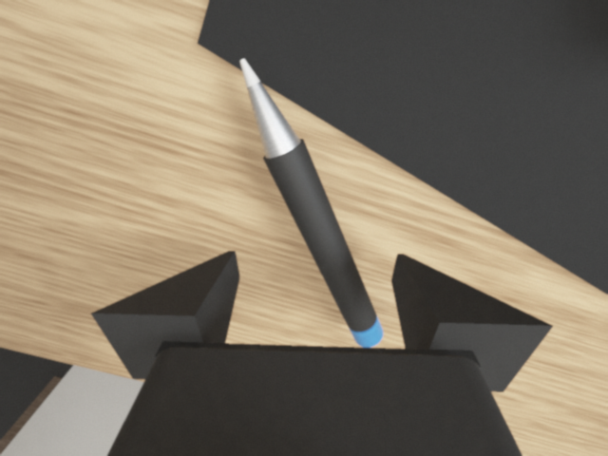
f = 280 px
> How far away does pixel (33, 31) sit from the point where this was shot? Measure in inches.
4.0 inches.
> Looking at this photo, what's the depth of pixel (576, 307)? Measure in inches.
5.9 inches.
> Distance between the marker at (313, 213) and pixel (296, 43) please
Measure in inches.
2.3 inches.
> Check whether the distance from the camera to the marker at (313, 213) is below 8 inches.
Yes.
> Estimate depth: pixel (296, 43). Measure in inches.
3.8 inches.
